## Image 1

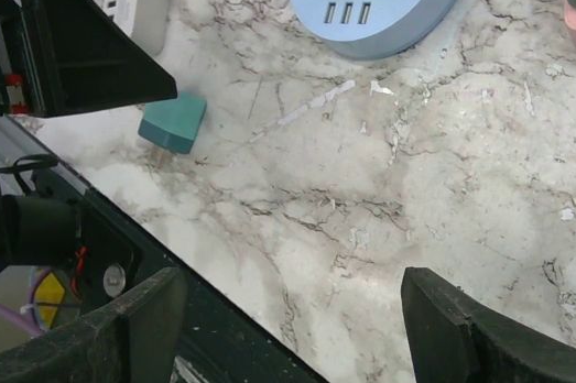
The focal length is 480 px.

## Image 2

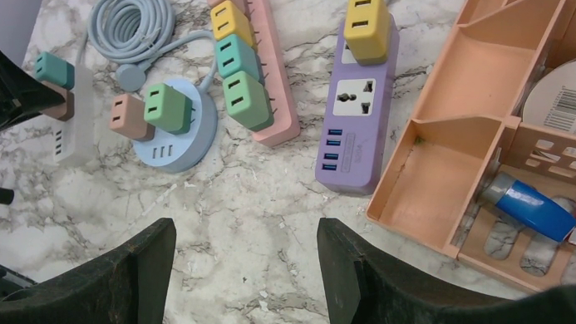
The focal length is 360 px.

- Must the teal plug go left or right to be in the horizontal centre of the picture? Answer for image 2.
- Right
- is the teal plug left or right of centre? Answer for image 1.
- Left
